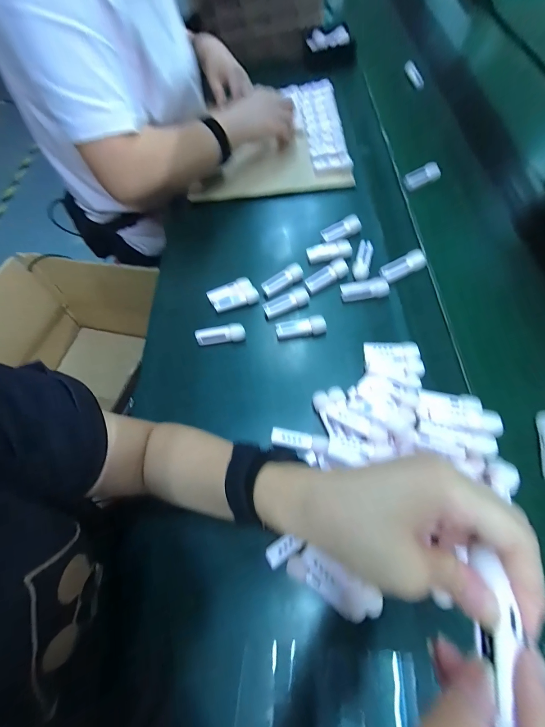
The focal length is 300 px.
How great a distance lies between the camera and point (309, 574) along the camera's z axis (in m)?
0.27

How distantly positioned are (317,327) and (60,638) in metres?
0.35

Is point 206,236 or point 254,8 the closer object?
point 206,236

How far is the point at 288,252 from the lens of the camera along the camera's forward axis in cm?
52.9

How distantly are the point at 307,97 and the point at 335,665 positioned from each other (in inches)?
36.29

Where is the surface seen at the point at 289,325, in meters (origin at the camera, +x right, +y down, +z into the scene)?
(0.023, -0.050, 0.398)

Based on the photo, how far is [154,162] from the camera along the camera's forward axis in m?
0.43

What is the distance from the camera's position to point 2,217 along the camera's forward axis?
5.754 feet

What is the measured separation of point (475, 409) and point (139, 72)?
0.63 metres

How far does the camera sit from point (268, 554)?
0.946ft

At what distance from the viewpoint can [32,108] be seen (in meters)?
0.49

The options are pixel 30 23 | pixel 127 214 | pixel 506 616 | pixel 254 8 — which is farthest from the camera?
pixel 254 8

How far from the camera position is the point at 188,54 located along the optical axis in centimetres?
57.4

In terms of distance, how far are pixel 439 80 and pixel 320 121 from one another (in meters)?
0.83

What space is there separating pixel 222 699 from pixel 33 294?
907 millimetres

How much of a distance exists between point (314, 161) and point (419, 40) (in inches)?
61.09

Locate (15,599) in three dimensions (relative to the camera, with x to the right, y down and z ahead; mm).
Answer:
(-133, 123, 157)

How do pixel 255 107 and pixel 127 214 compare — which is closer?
pixel 255 107

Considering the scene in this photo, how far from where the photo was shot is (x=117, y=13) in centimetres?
38.3

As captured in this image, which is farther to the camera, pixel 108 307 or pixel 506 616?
pixel 108 307

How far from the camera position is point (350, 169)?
534 millimetres

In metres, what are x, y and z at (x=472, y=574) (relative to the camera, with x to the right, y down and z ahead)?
(0.088, 0.092, 0.132)

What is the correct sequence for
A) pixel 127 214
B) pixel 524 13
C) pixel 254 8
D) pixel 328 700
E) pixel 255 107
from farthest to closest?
pixel 524 13, pixel 254 8, pixel 127 214, pixel 255 107, pixel 328 700
